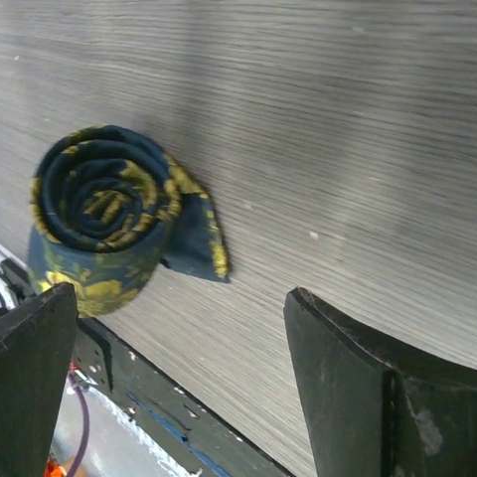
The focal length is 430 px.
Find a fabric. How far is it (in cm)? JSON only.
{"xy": [124, 219], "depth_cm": 21.0}
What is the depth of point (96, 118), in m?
0.254
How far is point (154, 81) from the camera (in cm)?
20.7
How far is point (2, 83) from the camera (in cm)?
32.3
